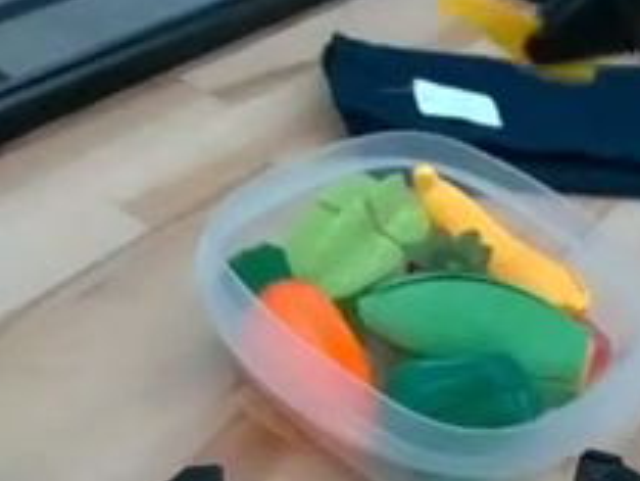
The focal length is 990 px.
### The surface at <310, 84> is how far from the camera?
~23.7 in

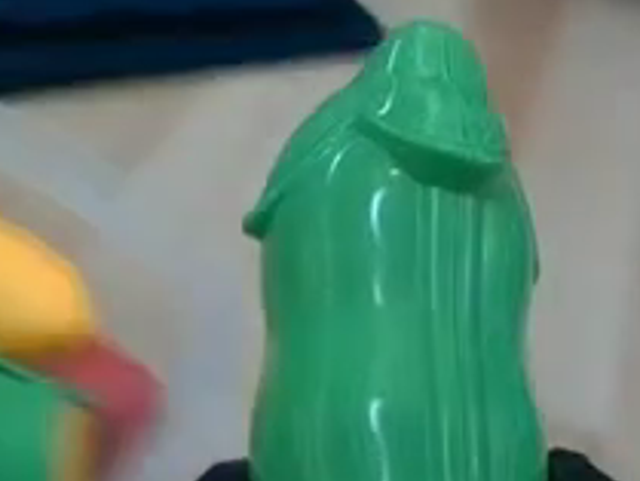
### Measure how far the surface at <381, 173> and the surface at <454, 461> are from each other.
~1.3 in

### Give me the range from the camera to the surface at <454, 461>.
~3.6 in

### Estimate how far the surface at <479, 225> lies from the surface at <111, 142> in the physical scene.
~8.9 in

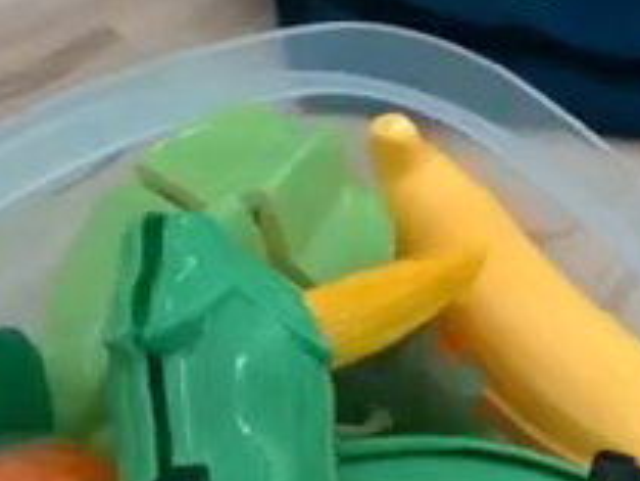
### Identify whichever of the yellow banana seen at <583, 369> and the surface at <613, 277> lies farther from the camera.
The surface at <613, 277>

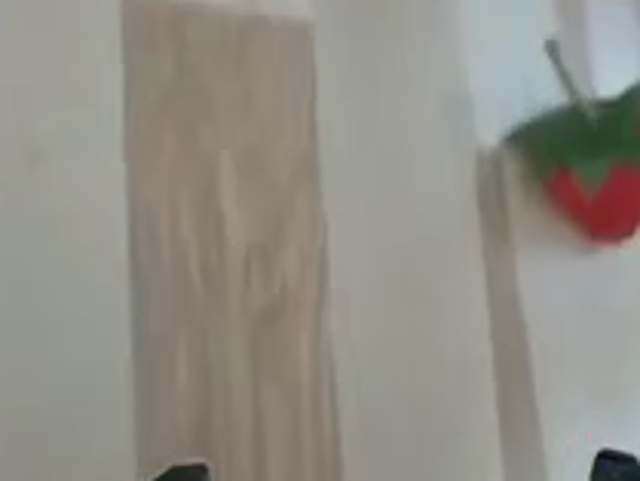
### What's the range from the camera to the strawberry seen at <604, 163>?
~9.4 in

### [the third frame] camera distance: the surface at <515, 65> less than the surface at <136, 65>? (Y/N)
N

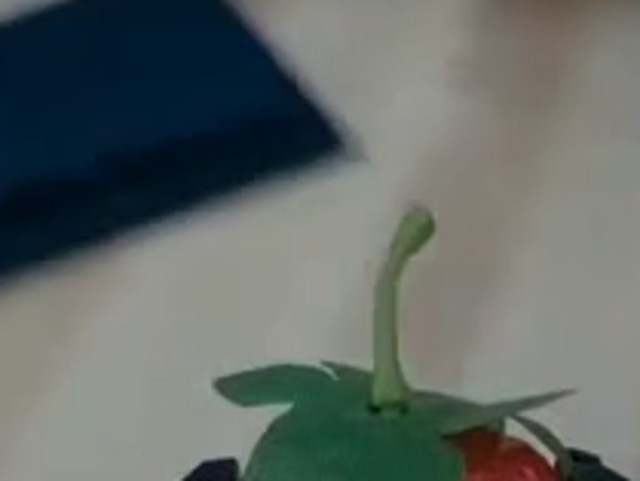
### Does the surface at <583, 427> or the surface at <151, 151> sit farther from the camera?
The surface at <151, 151>

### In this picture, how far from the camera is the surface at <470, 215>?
~11.9 in

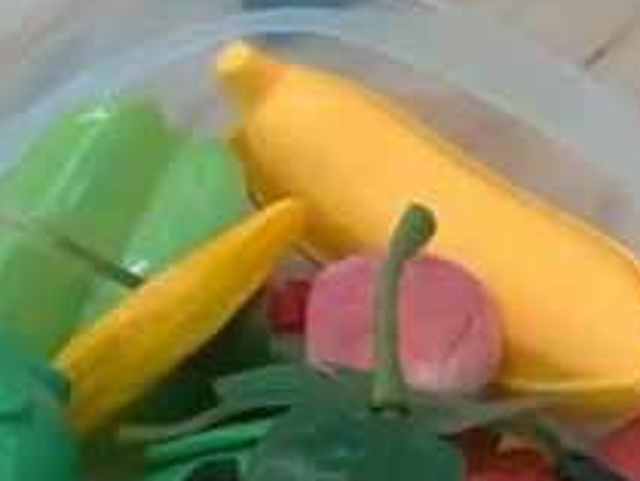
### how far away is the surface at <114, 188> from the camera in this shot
~6.9 in

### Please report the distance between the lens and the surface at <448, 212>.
~6.5 in

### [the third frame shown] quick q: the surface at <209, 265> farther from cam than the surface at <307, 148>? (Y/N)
N

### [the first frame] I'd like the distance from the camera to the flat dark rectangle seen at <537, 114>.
~23.6 in

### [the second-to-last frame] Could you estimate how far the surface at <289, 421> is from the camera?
~3.8 in

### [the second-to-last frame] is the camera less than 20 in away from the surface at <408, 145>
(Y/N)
Y

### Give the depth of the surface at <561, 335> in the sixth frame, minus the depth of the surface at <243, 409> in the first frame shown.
-9.3 in

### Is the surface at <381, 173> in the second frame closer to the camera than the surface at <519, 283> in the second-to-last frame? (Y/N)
Y

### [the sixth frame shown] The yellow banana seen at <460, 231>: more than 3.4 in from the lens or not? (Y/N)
Y

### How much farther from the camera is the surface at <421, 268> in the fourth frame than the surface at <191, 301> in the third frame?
4.1 in

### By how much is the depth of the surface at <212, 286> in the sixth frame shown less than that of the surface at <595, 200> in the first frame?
15.5 in

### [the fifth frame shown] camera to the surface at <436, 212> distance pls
~12.0 in

